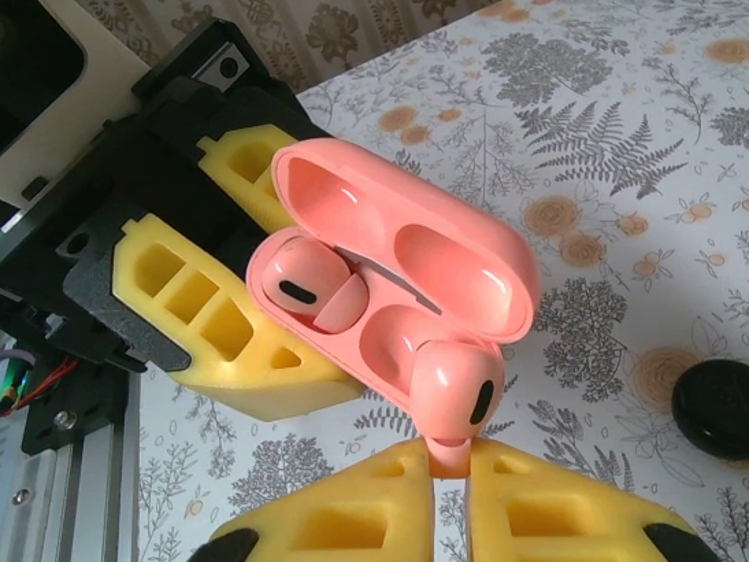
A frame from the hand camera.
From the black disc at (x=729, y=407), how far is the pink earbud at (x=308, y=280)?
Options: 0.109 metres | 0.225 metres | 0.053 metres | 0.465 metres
0.225 metres
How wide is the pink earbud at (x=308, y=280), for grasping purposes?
0.015 metres
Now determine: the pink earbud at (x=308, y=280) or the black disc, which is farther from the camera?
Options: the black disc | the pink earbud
the black disc
